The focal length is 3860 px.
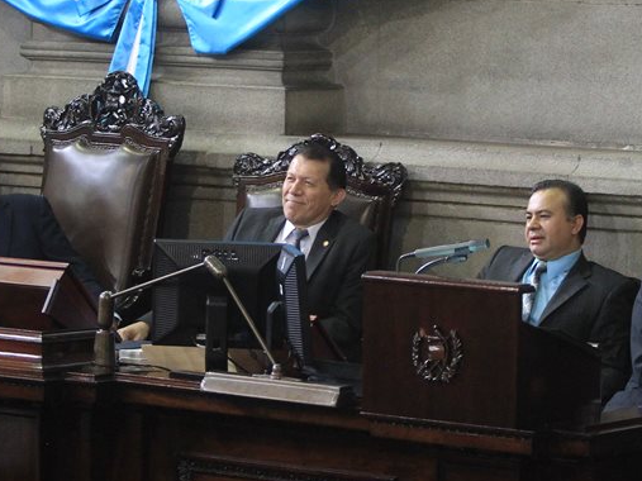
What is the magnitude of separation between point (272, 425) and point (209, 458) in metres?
0.24

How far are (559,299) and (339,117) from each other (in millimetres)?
3192

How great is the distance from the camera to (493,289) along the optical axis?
305 inches

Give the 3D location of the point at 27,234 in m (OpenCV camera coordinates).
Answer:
(-0.89, -0.02, 11.76)

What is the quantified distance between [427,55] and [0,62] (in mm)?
2115

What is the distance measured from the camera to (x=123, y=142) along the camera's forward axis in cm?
1290

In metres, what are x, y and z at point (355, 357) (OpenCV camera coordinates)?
(0.09, 0.32, 10.43)

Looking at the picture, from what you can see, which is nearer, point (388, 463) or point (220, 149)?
point (388, 463)

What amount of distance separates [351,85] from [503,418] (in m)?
5.75

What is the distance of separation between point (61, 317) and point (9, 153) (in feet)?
14.4

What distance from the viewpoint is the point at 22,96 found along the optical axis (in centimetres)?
1387

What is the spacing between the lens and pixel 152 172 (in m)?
12.7

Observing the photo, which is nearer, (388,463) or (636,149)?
(388,463)

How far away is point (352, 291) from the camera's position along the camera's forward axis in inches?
422

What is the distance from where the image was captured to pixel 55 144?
13.1 meters

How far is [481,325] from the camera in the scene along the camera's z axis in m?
7.76

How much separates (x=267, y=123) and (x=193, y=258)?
3924 millimetres

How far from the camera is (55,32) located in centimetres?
1389

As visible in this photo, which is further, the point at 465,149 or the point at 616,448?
the point at 465,149

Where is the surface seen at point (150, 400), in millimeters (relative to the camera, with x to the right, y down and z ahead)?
(-383, 359, 8654)

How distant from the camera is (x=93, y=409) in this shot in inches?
344
